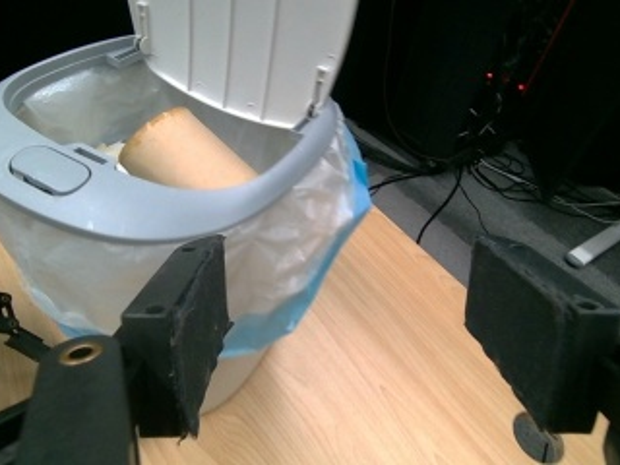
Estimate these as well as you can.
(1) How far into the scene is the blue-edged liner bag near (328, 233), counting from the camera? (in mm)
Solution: 252 mm
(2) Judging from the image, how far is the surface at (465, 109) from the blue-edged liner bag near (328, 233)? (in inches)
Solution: 61.0 in
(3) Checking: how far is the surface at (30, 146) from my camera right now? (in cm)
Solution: 20.7 cm
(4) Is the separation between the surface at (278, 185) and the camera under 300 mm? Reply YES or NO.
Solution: YES
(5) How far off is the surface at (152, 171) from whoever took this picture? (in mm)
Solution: 256 mm
